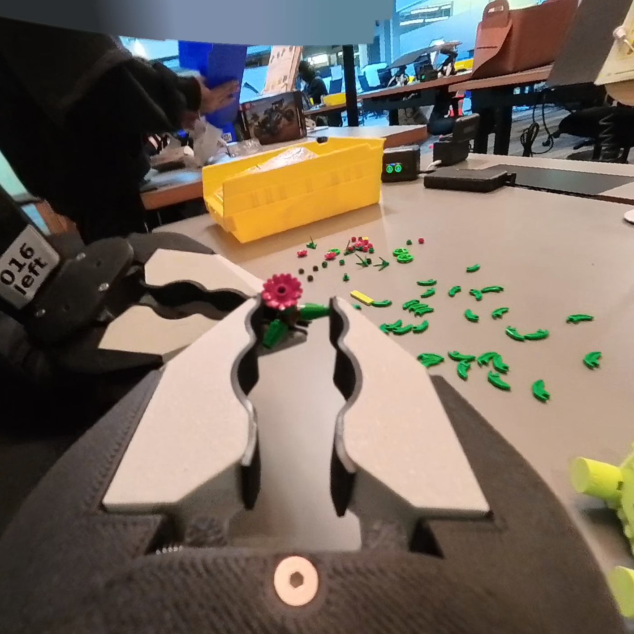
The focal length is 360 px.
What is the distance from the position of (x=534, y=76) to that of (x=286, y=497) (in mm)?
2244

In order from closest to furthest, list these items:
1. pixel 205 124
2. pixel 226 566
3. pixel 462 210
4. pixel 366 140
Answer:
pixel 226 566 < pixel 462 210 < pixel 366 140 < pixel 205 124

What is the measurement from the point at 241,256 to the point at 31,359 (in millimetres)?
333

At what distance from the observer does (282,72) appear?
4.463 feet

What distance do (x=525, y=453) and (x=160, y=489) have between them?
0.206 m

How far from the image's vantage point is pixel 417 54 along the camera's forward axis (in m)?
2.587

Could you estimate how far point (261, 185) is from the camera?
559 millimetres

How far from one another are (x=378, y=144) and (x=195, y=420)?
647 millimetres

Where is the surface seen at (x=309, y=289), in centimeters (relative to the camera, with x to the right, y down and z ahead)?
(-1.0, -3.0, 41.7)

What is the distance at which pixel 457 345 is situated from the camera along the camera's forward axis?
29.4cm

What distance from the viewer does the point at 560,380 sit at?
0.247 m

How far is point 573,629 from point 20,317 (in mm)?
255

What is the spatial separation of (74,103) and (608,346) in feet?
2.584

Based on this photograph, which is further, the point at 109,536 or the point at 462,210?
the point at 462,210

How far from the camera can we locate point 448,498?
0.065 meters

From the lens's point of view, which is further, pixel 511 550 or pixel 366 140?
pixel 366 140

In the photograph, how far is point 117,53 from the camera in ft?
1.993

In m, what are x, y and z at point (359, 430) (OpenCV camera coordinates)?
(0.009, 0.025, 0.077)

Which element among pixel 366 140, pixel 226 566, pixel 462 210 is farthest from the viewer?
pixel 366 140

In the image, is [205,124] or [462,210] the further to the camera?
[205,124]

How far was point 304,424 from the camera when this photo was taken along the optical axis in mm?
244

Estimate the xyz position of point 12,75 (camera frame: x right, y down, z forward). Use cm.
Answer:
(-50.3, -39.8, 58.7)

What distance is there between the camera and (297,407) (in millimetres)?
258
